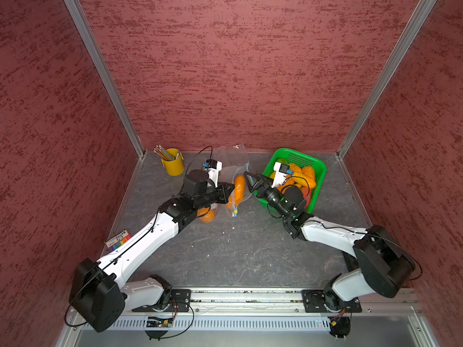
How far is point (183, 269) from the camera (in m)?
0.825
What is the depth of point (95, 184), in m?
0.860
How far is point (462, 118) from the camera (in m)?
0.614
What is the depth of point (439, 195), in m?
0.684
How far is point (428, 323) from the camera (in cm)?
72.3
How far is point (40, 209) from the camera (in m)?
0.609
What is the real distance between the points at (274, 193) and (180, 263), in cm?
47.6
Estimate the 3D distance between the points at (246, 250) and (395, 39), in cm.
101.7
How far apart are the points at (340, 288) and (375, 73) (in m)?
0.879
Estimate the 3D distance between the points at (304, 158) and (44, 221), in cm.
107.4
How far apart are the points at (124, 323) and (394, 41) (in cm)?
143.3
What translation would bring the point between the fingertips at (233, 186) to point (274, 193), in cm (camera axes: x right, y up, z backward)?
13.8, -2.2, 5.2
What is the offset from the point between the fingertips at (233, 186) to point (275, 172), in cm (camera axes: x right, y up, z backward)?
14.3, 5.1, 4.3
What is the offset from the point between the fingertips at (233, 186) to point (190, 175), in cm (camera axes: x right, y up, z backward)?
-12.2, 4.3, 18.3
